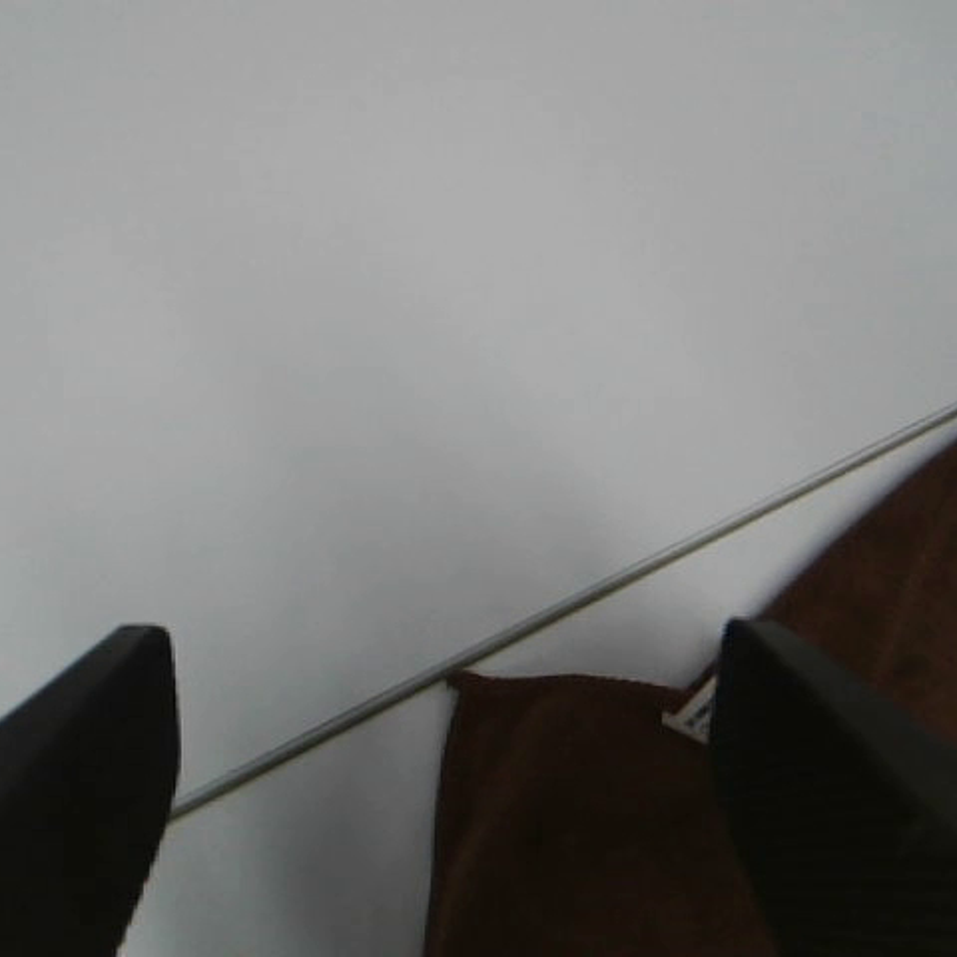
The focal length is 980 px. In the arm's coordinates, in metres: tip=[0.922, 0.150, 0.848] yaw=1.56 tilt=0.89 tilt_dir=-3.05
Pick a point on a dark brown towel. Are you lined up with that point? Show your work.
Dark brown towel: pixel (581, 832)
Spot straight below the gripper: (489, 832)
Offset right in the image: about 0.020 m
Offset up in the image: about 0.000 m
Image right, in the arm's axes = (cos(yaw), sin(yaw)) = (cos(1.56), sin(1.56)) = (0.011, 1.000)
Image up, in the arm's axes = (-sin(yaw), cos(yaw)) = (-1.000, 0.011)
Move = offset right * image right + offset up * image up = 0.020 * (0.011, 1.000) + 0.000 * (-1.000, 0.011) = (0.000, 0.020) m
Goal = tip + move = (0.922, 0.150) + (0.000, 0.020) = (0.922, 0.170) m
Distance to move = sqrt(0.000^2 + 0.020^2) = 0.02000 m
Lined up (within 0.02 m)? 0.02000 >= 0.02, so no
